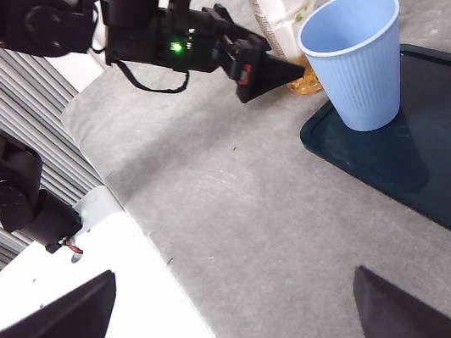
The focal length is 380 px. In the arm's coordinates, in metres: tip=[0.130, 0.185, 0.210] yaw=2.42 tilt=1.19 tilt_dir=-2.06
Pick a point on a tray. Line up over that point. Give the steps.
Tray: at (431, 156)
Where the gripper would land: below the picture
Error right in the picture ≈ 0.094 m
Error up in the picture ≈ 0.185 m
Picture right, in the arm's axes = (cos(yaw), sin(yaw)) = (cos(2.42), sin(2.42)) = (-0.751, 0.661)
Picture up, in the arm's axes = (-sin(yaw), cos(yaw)) = (-0.661, -0.751)
Move = error right × picture right + error up × picture up = 0.094 × (-0.751, 0.661) + 0.185 × (-0.661, -0.751) = (-0.193, -0.077) m
Goal = tip + move = (0.130, 0.185) + (-0.193, -0.077) = (-0.063, 0.108) m
Distance to move = √((-0.193)² + (-0.077)²) = 0.208 m
Already lined up (within 0.02 m)? 0.208 ≥ 0.02, so no
